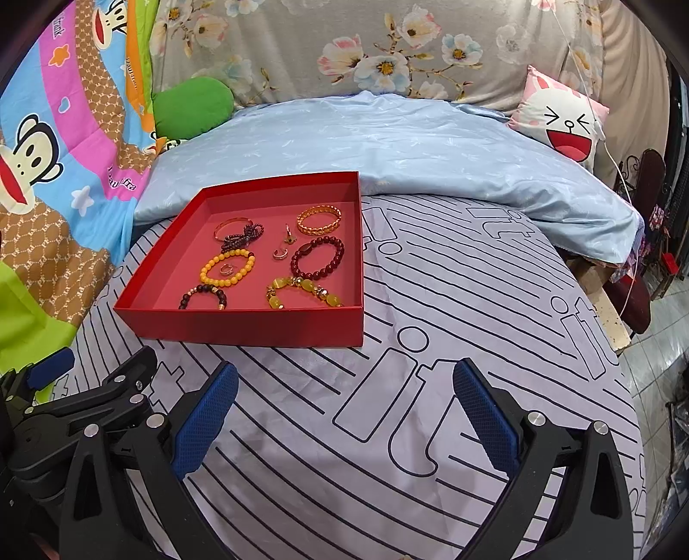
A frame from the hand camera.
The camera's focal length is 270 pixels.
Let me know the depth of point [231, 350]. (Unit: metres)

0.213 m

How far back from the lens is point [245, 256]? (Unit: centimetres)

29.6 cm

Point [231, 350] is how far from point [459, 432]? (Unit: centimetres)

19.4 cm

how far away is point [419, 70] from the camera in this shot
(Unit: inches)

30.3 in

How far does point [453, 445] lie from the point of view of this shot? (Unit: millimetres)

150 mm

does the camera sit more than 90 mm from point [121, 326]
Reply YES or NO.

YES

